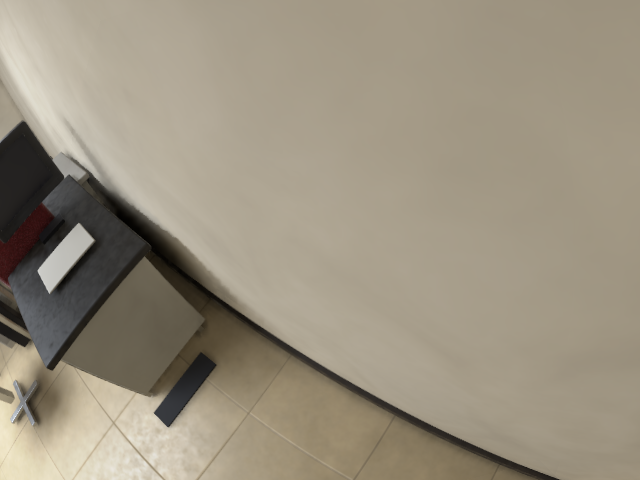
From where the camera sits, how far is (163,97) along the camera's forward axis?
1.478 ft

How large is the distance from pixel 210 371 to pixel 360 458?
872mm

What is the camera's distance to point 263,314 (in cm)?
128.5

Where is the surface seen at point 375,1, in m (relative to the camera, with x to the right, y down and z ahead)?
(0.039, -0.170, 0.186)

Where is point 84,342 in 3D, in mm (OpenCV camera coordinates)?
(-929, 404, 1002)

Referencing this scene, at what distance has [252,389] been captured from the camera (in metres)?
1.49

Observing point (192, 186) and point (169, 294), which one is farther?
point (169, 294)

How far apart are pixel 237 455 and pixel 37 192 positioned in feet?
5.06

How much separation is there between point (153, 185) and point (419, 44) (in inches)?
34.08

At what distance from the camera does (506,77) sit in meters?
0.17

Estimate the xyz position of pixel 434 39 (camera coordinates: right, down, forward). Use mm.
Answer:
(79, -139, 186)

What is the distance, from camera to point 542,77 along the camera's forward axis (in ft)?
0.52

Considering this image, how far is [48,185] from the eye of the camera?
3.604ft

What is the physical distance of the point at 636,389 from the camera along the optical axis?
0.28 m

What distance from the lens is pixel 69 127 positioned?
1.09 metres

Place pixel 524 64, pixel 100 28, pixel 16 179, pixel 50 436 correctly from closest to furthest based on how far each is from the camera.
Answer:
pixel 524 64 < pixel 100 28 < pixel 16 179 < pixel 50 436

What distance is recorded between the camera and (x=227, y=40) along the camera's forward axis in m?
0.29

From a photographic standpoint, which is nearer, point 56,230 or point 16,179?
point 16,179

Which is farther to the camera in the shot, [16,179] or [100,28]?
[16,179]

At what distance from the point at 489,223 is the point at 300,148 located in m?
0.22

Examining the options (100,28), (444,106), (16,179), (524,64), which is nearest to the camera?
(524,64)

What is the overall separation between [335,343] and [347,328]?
21.4 centimetres

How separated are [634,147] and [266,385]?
1.64m
